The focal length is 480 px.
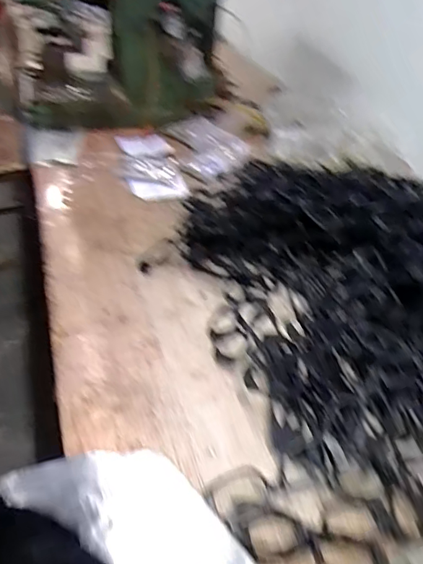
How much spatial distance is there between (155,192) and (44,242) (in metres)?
0.260

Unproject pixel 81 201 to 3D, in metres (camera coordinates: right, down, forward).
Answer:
(-0.249, -0.156, 0.935)

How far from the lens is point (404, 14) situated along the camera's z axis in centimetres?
130.9

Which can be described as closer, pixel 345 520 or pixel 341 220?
pixel 345 520

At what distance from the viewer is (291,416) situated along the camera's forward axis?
0.556 m

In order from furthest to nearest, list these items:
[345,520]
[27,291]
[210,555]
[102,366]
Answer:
[27,291] > [102,366] > [345,520] > [210,555]

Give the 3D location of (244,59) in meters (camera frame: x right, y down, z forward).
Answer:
(0.107, -0.711, 1.497)

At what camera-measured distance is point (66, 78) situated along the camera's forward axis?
4.191ft

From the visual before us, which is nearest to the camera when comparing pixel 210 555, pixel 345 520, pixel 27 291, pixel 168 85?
pixel 210 555

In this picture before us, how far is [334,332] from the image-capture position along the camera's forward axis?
627 mm

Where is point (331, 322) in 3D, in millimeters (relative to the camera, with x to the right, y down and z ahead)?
(161, 55, 634)

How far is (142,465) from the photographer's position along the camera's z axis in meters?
0.474

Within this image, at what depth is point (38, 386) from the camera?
168.3cm

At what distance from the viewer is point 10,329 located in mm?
2006

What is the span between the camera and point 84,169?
3.334 ft

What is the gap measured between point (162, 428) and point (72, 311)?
0.227 meters

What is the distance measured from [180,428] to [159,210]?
49.1 cm

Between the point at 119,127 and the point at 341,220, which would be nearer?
the point at 341,220

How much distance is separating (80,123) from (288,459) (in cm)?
96.3

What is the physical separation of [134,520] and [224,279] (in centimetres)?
40.2

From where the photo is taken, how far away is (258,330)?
682 mm

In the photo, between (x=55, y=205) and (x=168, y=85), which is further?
(x=168, y=85)

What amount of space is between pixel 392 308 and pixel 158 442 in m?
0.357
